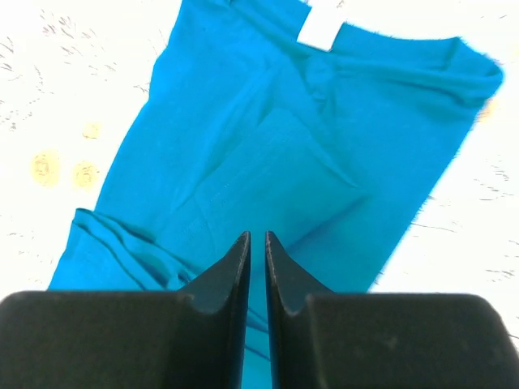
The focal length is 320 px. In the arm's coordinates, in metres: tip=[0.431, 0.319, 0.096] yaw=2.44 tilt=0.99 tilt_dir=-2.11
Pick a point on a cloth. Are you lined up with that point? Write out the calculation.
Cloth: at (263, 131)
Going straight down, the gripper lands at: (282, 236)
Gap right in the picture ≈ -0.011 m
Gap up in the picture ≈ 0.072 m
Picture right, in the arm's axes = (cos(yaw), sin(yaw)) = (cos(2.44), sin(2.44)) = (-0.764, 0.645)
Picture up, in the arm's axes = (-sin(yaw), cos(yaw)) = (-0.645, -0.764)
Move = gap right × picture right + gap up × picture up = -0.011 × (-0.764, 0.645) + 0.072 × (-0.645, -0.764) = (-0.038, -0.062) m
New position = tip + move = (0.431, 0.319) + (-0.038, -0.062) = (0.393, 0.257) m
Distance to move = √((-0.038)² + (-0.062)²) = 0.073 m
Lined up (within 0.02 m)? 0.073 ≥ 0.02, so no
